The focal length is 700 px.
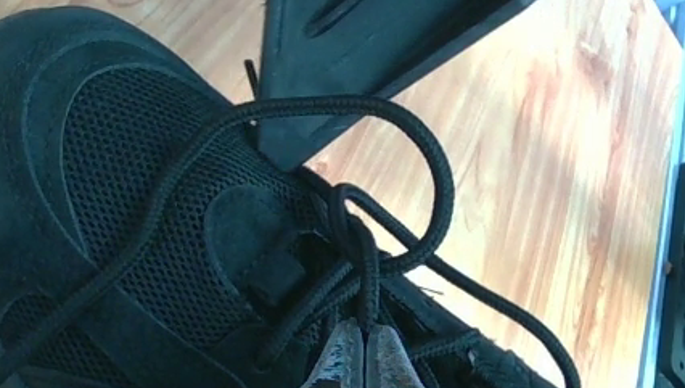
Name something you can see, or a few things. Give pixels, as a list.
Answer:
- black laces (370, 269)

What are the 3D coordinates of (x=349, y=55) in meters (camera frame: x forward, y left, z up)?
(0.168, -0.002, 0.032)

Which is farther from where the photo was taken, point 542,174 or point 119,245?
point 542,174

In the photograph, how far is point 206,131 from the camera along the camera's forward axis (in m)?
0.17

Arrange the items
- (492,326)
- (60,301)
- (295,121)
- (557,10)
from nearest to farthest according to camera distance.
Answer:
1. (60,301)
2. (295,121)
3. (492,326)
4. (557,10)

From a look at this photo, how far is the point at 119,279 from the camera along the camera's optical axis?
15.5 centimetres

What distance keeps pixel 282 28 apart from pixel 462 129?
8.43 inches

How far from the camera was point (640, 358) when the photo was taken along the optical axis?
440 millimetres

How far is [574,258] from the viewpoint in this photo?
0.41 metres

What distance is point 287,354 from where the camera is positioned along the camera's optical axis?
0.529 feet

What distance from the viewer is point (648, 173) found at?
0.52 metres

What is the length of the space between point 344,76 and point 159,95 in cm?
4.4

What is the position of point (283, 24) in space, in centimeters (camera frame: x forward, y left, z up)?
(16.4, 1.3, 3.8)

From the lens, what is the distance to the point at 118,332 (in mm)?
155

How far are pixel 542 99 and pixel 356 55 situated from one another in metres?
0.29

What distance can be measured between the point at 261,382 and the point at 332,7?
0.09m

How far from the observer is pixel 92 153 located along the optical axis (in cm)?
15.7

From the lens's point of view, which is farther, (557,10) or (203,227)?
(557,10)
